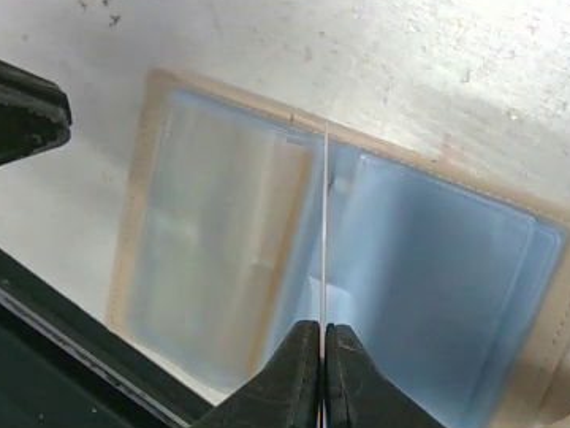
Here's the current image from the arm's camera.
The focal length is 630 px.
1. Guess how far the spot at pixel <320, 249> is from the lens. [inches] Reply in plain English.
About 8 in from the camera.
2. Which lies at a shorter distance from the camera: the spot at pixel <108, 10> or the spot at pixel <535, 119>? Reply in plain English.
The spot at pixel <535, 119> is nearer the lens.
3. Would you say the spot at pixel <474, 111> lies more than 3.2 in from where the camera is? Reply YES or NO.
YES
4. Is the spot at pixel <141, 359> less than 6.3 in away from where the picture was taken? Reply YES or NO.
NO
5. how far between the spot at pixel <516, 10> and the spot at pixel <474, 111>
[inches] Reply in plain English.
Around 1 in, point to point.
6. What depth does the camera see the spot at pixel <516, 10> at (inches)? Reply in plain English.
Around 7 in.
